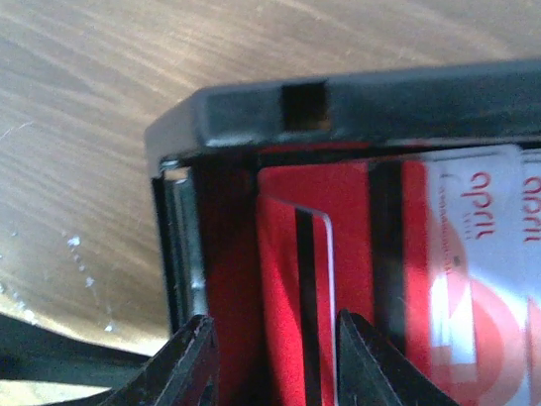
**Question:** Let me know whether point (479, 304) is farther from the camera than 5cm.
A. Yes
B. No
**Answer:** A

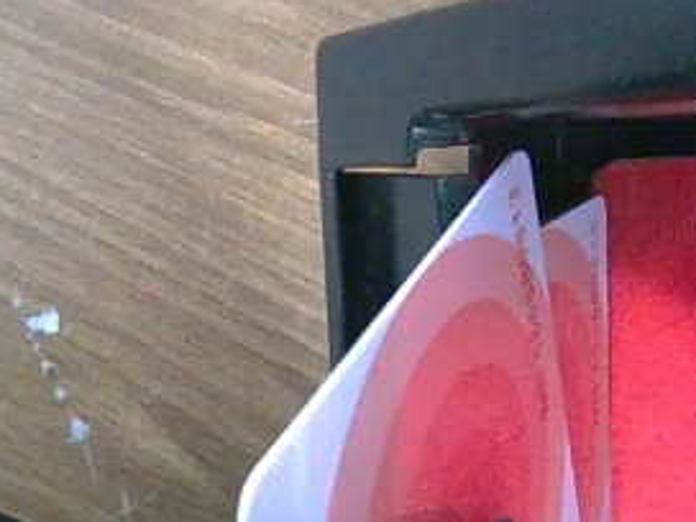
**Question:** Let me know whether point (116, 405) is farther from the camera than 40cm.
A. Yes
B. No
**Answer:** B

